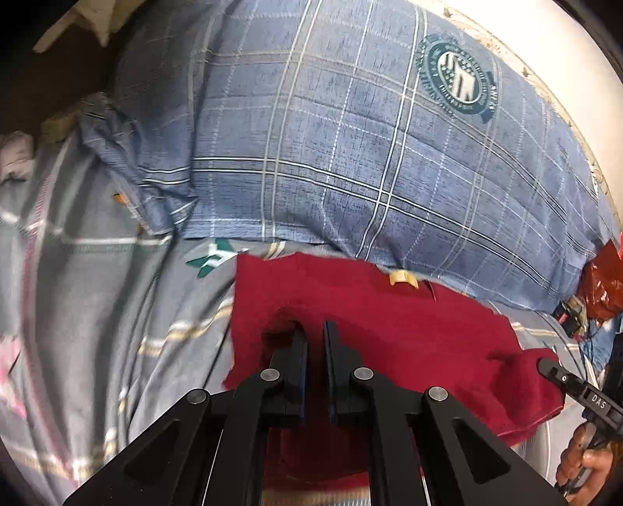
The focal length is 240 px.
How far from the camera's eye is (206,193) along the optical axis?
29.6 centimetres

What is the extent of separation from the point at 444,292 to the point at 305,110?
0.320 meters

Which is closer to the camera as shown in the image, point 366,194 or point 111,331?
point 111,331

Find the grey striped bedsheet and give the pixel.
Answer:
(89,296)

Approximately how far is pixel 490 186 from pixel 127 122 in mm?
542

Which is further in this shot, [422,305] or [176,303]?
[422,305]

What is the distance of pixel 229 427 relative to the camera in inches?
2.21

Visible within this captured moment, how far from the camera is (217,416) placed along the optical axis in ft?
0.213

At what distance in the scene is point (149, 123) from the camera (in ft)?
0.732

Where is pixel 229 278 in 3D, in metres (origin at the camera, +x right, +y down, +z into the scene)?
(-0.090, 0.015, 0.252)

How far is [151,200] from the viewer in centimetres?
25.6

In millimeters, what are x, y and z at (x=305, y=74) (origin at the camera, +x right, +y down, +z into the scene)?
(-9, -236, 234)

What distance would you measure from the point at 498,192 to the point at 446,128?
0.147 meters

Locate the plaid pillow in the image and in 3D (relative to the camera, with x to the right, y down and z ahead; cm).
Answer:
(350, 163), at (4.7, -12.7, 28.4)

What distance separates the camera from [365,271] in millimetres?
318

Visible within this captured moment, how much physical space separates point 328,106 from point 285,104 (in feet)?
0.176

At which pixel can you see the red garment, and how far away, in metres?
[389,335], 0.225 metres

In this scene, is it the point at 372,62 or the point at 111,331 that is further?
the point at 372,62

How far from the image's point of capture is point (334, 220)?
315 mm

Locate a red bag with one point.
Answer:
(602, 284)

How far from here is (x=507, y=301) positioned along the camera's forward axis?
0.392m
